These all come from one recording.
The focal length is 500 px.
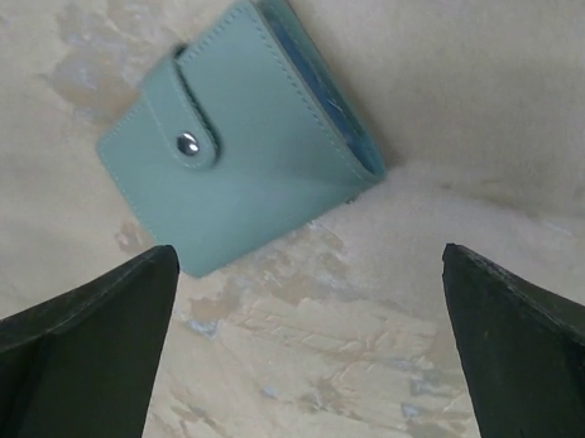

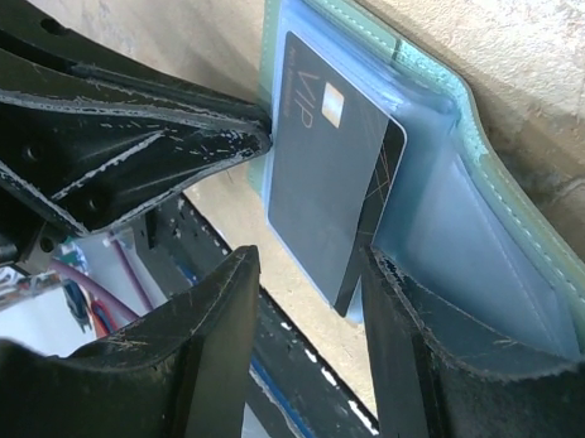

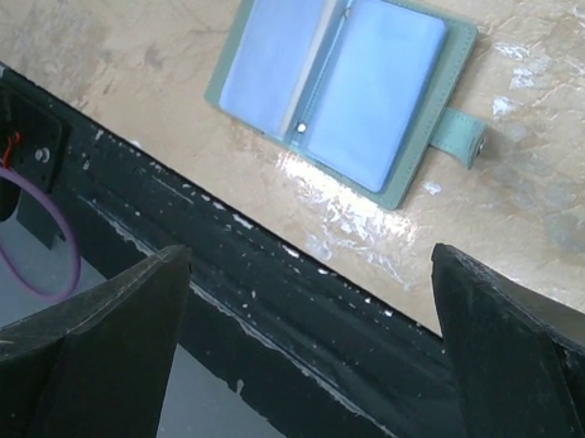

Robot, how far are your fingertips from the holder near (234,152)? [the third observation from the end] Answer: around 5.3cm
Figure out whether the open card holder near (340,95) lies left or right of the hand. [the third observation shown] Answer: right
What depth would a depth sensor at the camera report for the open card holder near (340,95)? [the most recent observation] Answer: around 27.9cm
